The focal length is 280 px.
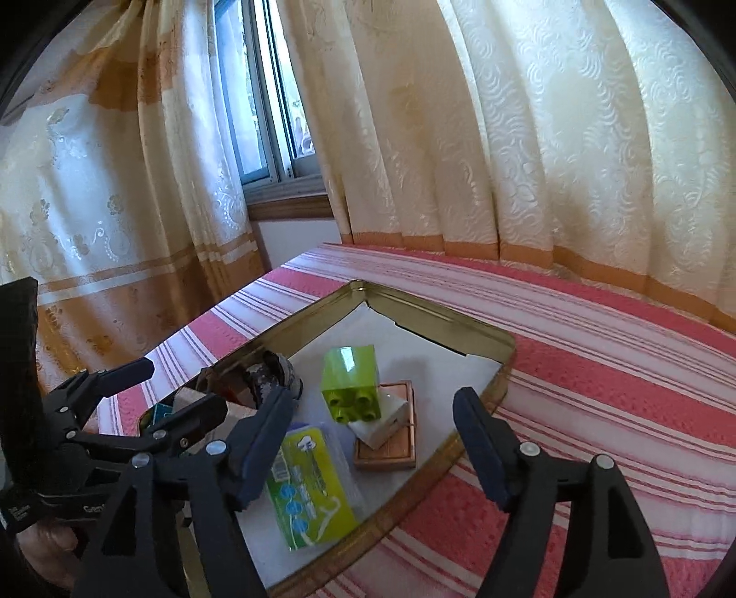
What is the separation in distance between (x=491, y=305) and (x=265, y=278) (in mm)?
400

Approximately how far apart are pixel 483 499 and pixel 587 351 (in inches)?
7.55

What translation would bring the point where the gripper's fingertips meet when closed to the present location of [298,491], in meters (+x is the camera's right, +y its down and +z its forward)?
(-0.042, 0.062, 0.005)

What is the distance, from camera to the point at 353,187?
492 millimetres

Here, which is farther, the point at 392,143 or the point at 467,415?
the point at 392,143

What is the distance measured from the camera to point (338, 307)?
0.314m

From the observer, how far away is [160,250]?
82.2 cm

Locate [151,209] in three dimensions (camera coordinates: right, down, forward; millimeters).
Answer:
(-810, -397, 746)

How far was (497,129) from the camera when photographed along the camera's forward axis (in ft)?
0.895

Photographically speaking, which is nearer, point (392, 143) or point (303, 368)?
point (303, 368)

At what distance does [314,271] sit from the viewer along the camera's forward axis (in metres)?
0.497

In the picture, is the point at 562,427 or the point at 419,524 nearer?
the point at 419,524

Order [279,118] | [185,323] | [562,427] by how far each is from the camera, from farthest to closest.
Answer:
[185,323]
[279,118]
[562,427]

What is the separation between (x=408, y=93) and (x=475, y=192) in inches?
7.32

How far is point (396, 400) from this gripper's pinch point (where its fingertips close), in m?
0.055

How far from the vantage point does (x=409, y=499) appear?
135mm

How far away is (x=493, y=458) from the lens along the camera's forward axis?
0.072m

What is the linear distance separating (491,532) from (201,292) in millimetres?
1194

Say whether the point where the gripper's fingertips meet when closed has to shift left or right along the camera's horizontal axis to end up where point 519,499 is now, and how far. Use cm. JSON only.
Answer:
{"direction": "right", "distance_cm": 3.8}

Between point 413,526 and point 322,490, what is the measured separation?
0.216 feet

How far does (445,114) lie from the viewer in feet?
1.008

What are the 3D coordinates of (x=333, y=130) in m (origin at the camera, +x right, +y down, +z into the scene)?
(-0.069, -0.342, 0.435)

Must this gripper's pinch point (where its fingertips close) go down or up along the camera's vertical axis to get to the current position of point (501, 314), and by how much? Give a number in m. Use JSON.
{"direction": "up", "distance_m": 0.039}

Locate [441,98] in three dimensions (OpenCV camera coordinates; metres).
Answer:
(0.096, -0.301, 0.294)

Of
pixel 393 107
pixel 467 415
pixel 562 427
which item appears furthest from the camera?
pixel 393 107

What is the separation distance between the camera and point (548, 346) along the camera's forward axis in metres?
0.250

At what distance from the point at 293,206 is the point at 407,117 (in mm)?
446
